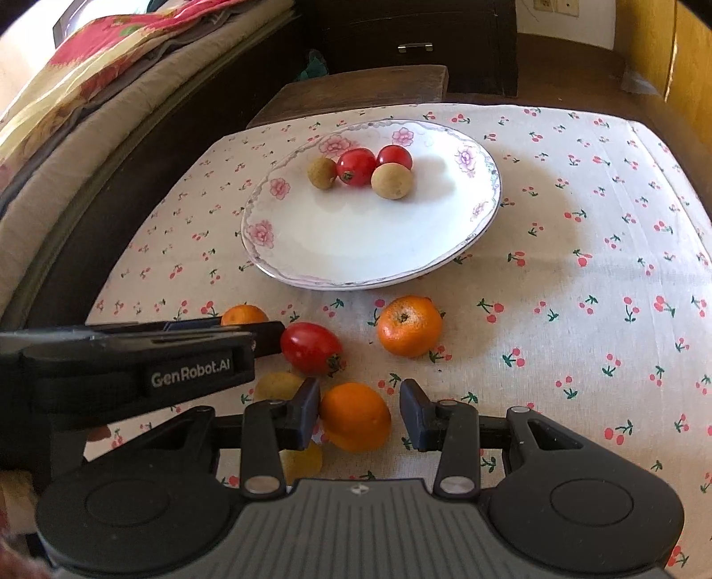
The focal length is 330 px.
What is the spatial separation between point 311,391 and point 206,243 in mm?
220

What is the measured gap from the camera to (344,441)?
12.6 centimetres

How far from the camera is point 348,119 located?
0.343 m

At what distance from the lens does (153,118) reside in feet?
1.208

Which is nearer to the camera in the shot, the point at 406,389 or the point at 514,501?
the point at 514,501

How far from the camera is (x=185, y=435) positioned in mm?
77

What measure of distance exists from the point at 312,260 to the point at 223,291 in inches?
3.02

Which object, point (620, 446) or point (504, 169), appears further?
point (504, 169)

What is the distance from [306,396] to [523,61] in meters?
1.324

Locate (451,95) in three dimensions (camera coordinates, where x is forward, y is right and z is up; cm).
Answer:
(77.7, 26.7, 60.9)

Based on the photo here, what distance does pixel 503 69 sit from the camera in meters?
0.666

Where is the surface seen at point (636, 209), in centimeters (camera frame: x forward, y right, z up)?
(18.5, 22.1, 7.9)

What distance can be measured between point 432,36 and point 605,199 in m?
0.769

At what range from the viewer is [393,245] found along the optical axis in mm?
218

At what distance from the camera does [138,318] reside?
0.252 meters

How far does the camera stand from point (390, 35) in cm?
65.8

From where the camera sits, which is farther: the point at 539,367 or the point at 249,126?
the point at 249,126

